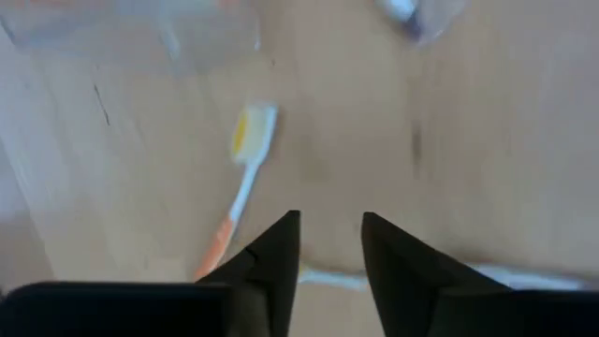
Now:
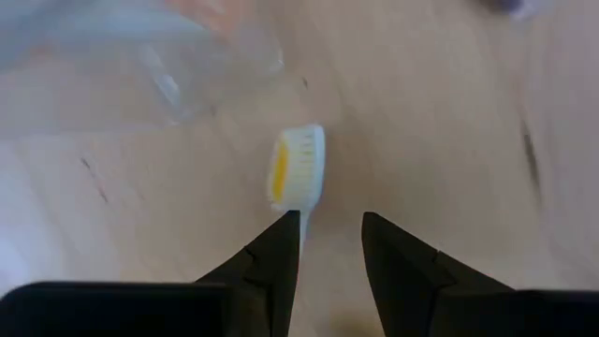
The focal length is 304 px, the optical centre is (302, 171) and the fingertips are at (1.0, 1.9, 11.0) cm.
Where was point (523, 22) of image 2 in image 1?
[423, 50]
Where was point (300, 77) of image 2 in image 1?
[271, 58]
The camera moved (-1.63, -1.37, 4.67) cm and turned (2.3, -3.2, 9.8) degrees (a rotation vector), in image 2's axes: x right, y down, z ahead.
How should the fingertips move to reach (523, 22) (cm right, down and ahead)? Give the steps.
In image 1: (423, 50)
Lens distortion: small
Corrected for the turn = (423, 50) rotated by (-2.3, 3.2, -9.8) degrees = (419, 41)
Shift in x = 419 - 523 = -104 px
Pixels from centre = 419 - 302 = 117 px
Depth = (focal length · move right - pixels from centre · move ahead) / shift = (304 · (-1.63) - 117 · 4.67) / (-104) = (-495.52 - 546.39) / (-104) = -1041.91 / (-104) = 10.0 cm
Right of the camera ≈ 7.4 cm
Down from the camera ≈ -5.0 cm
Offset = (right, down, depth) - fingertips = (7.4, -5.0, 10.0) - (1.0, 1.9, 11.0) = (6.4, -6.9, -1.0) cm
Would closing now pinch that exact spot? no
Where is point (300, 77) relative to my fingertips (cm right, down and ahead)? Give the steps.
In image 1: (271, 58)
Lens distortion: small
Corrected for the turn = (271, 58) rotated by (-2.3, 3.2, -9.8) degrees = (271, 78)
Shift in x = 271 - 300 = -29 px
Pixels from centre = 271 - 302 = -31 px
Depth = (focal length · move right - pixels from centre · move ahead) / shift = (304 · (-1.63) - (-31) · 4.67) / (-29) = (-495.52 - (-144.77)) / (-29) = -350.75 / (-29) = 12.1 cm
Right of the camera = (x - centre x) · depth / focal length = (300 - 302) · 12.1 / 304 = -0.1 cm
Down from the camera = (y - centre y) · depth / focal length = (77 - 171) · 12.1 / 304 = -3.7 cm
Offset = (right, down, depth) - fingertips = (-0.1, -3.7, 12.1) - (1.0, 1.9, 11.0) = (-1.1, -5.6, 1.1) cm
Would closing now pinch that exact spot? no
